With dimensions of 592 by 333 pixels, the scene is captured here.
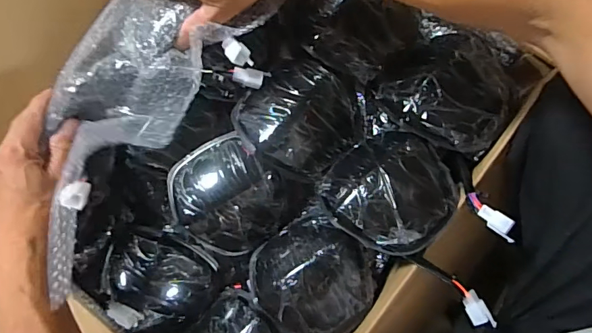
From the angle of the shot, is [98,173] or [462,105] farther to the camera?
[98,173]

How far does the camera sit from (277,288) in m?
0.468

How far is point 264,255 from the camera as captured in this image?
502 mm

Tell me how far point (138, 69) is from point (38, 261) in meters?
0.198

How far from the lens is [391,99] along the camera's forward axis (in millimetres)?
488

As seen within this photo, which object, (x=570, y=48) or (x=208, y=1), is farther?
(x=208, y=1)

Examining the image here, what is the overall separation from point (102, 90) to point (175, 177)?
4.49 inches

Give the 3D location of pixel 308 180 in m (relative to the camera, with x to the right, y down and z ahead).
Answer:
(0.014, 0.016, 0.506)

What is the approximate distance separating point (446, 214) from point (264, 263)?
0.646 ft

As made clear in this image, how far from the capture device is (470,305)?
0.439m

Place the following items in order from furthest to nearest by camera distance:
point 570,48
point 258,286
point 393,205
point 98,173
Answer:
point 98,173 → point 258,286 → point 393,205 → point 570,48

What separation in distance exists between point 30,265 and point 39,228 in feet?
0.110

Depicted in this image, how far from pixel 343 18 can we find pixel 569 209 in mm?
280

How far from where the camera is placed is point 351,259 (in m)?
0.474

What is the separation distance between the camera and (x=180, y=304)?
52.8 centimetres

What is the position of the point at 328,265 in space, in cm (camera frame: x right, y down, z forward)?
(3.4, 10.2, 46.9)

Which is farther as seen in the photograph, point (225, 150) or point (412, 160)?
point (225, 150)

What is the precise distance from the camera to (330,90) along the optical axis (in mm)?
490

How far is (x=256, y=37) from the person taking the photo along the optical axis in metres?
0.513

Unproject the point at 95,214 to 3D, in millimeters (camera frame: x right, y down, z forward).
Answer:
(-234, 57, 540)

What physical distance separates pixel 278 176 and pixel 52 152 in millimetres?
224

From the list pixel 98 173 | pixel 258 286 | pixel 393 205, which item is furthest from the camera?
pixel 98 173

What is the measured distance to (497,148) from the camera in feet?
1.477
